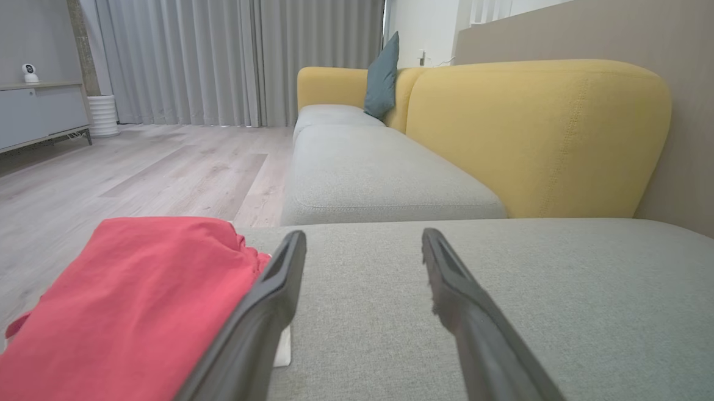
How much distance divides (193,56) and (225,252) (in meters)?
3.843

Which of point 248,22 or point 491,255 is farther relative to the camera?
point 248,22

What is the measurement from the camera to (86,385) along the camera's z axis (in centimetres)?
16.9

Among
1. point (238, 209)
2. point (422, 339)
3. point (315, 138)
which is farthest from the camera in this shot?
point (238, 209)

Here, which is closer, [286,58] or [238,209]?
[238,209]

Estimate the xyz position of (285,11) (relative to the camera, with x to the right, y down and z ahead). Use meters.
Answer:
(-0.775, -2.055, 3.285)

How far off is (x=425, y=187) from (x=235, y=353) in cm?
72.0

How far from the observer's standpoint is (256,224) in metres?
1.288

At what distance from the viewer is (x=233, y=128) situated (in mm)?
3404

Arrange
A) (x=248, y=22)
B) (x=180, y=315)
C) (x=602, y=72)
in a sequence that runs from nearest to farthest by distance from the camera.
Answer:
(x=180, y=315) < (x=602, y=72) < (x=248, y=22)

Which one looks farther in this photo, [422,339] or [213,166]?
[213,166]

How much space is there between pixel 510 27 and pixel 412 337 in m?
1.483

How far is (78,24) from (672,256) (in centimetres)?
390.5

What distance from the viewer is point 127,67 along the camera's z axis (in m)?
3.240

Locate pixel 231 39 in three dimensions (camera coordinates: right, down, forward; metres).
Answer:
(-1.360, -1.748, 3.289)

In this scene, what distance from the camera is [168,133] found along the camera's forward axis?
119.44 inches

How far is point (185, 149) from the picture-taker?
8.038 ft

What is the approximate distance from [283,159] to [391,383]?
2.168m

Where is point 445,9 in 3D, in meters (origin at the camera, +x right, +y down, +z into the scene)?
(0.556, -1.207, 1.892)

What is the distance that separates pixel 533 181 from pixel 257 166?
1780 millimetres

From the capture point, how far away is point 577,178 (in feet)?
2.193

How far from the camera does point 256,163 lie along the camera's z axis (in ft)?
7.046

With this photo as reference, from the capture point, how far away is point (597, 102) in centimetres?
61.7
